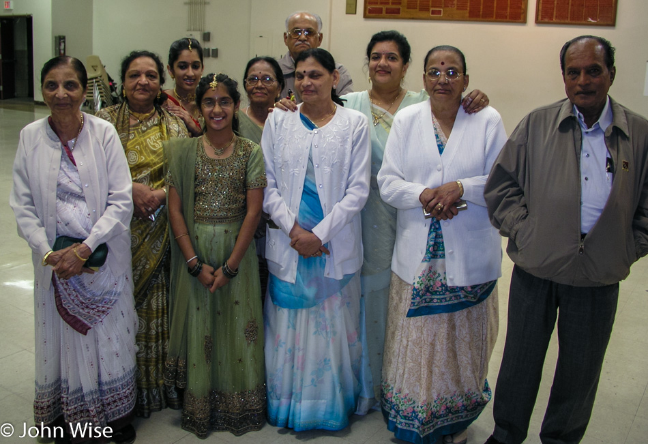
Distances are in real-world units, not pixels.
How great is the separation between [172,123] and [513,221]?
5.35ft

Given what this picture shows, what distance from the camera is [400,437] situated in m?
2.52

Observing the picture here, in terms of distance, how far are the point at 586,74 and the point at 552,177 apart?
1.27 ft

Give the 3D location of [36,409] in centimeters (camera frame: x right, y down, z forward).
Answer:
(-120, 79, 239)

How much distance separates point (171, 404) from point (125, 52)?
9261 mm

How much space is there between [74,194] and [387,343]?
4.95 ft

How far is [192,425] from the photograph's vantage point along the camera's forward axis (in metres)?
2.56

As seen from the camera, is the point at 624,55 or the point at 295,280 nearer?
the point at 295,280

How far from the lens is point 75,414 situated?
2398 millimetres

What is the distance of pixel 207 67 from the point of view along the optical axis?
9.19m

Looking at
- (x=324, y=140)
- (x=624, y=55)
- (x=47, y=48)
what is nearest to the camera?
(x=324, y=140)

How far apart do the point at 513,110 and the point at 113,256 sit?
6164 millimetres

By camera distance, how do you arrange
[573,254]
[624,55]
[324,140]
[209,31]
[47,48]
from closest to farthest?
[573,254] < [324,140] < [624,55] < [209,31] < [47,48]

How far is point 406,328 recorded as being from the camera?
251cm

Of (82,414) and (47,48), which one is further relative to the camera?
(47,48)

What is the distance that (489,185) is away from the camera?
2.28 meters

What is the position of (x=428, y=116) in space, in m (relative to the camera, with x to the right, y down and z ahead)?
(0.45, -0.46, 2.49)

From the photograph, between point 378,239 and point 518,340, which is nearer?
point 518,340

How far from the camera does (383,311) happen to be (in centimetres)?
279

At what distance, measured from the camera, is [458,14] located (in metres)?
7.12

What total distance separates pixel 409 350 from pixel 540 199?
0.87 m

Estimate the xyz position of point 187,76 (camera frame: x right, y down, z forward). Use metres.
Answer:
(-0.78, -0.83, 3.26)

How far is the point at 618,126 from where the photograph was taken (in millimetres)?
2061
